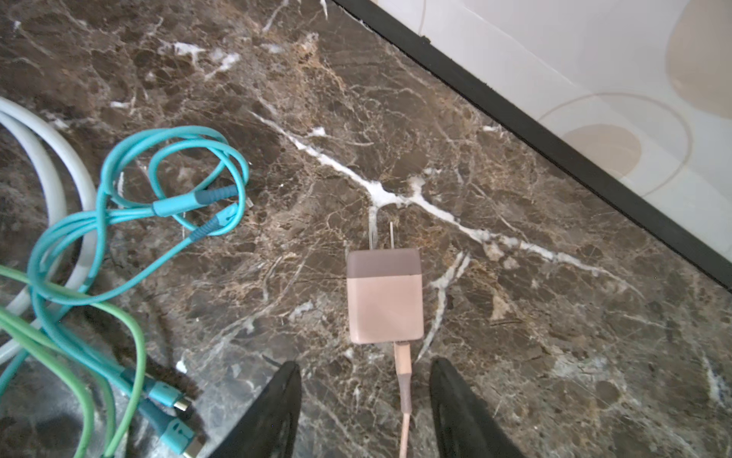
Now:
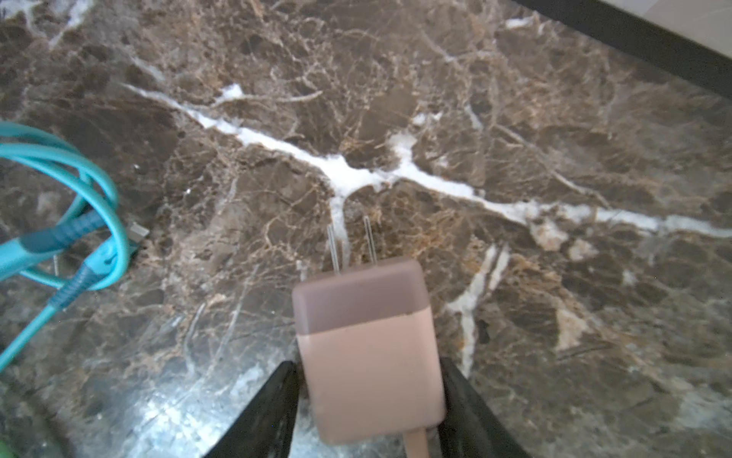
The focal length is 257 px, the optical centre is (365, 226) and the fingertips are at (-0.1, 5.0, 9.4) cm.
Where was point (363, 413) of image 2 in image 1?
[383, 324]
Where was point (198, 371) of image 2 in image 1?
[270, 299]
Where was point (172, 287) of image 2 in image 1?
[261, 243]
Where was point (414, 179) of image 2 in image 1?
[421, 204]
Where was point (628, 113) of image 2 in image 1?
[543, 191]
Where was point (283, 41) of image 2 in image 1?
[354, 108]
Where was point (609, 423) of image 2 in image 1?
[516, 368]
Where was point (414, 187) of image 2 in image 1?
[420, 209]
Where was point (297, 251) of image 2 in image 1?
[345, 234]
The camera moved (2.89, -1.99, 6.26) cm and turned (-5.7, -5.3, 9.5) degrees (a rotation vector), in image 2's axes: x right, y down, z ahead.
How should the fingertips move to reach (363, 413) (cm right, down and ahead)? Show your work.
Match in image 1: (383, 324)
Lens distortion: small
Without the rotation = (383, 324) rotated by (5.7, 5.3, -9.5) degrees = (420, 291)
Disparity in y = 291 − 413 = -122 px
Pixels from centre = 291 − 226 = 65 px
Depth = (focal length × move down − pixels from centre × move ahead) ÷ disparity = (257 × (-1.99) − 65 × 6.26) ÷ (-122) = (-511.43 − 406.9) ÷ (-122) = -918.33 ÷ (-122) = 7.5 cm
Right of the camera ≈ -0.1 cm
Down from the camera ≈ 5.1 cm
From the fingertips = (right, down, depth) − fingertips = (-0.1, 5.1, 7.5) − (-0.1, 5.0, 9.4) = (0.0, 0.1, -1.9) cm
Between the fingers? yes
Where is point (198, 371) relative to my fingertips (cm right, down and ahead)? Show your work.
Match in image 1: (270, 299)
Lens distortion: small
Without the rotation = (270, 299) rotated by (5.7, 5.3, -9.5) degrees = (309, 282)
Disparity in x = 309 − 198 = 111 px
Pixels from centre = 309 − 365 = -56 px
Depth = (focal length × move right − pixels from centre × move ahead) ÷ disparity = (257 × 2.89 − (-56) × 6.26) ÷ 111 = (742.73 − (-350.56)) ÷ 111 = 1093.29 ÷ 111 = 9.8 cm
Right of the camera ≈ -6.4 cm
Down from the camera ≈ 5.2 cm
From the fingertips = (right, down, depth) − fingertips = (-6.4, 5.2, 9.8) − (-0.1, 5.0, 9.4) = (-6.3, 0.2, 0.4) cm
Between the fingers? no
